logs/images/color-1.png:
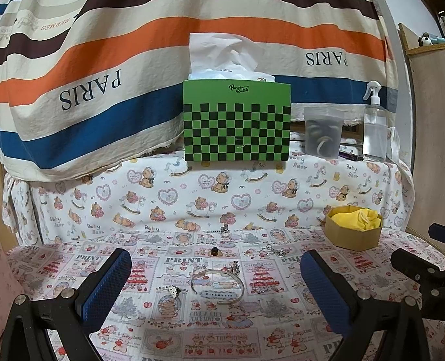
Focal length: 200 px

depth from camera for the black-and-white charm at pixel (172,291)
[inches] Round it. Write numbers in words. Eight inches
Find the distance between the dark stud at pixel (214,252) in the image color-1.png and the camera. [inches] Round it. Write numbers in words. Eleven inches
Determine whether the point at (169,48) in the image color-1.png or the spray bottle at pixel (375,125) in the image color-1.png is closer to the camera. The point at (169,48) in the image color-1.png
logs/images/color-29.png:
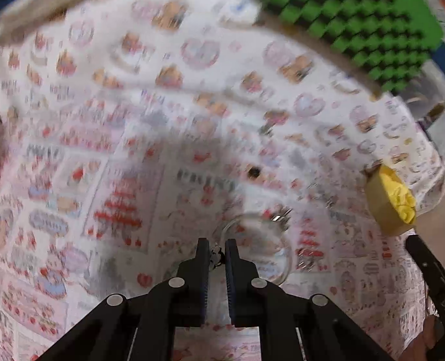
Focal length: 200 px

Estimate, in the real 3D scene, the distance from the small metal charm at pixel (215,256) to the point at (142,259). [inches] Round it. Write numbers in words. Two inches
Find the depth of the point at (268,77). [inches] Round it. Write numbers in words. Seven inches
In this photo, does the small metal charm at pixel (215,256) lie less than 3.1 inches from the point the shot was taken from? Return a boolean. False
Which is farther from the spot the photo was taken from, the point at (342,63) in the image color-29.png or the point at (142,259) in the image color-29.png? The point at (342,63) in the image color-29.png
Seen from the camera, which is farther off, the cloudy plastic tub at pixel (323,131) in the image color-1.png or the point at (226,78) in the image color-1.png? The cloudy plastic tub at pixel (323,131) in the image color-1.png
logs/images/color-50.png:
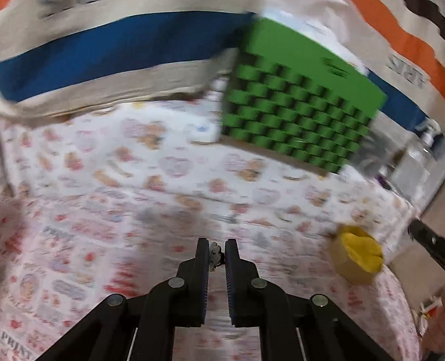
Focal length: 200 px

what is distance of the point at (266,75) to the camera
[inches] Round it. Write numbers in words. Seven inches
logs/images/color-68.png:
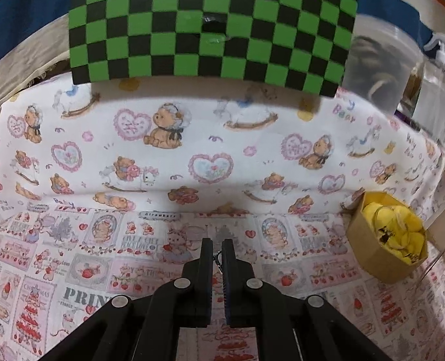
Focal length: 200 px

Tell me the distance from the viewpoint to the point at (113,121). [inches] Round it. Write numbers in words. Five inches
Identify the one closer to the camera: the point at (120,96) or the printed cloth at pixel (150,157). The point at (120,96)
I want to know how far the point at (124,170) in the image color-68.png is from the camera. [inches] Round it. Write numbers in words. Six inches
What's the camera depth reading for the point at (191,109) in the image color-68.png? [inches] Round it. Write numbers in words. Five inches
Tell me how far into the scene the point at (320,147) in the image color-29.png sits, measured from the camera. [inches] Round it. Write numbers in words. Ten inches
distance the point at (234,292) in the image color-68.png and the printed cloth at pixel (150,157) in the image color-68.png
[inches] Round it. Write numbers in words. Five inches
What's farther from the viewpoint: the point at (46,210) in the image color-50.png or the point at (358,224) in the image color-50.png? The point at (358,224) in the image color-50.png
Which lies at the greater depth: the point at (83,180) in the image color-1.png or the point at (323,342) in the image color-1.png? The point at (83,180) in the image color-1.png
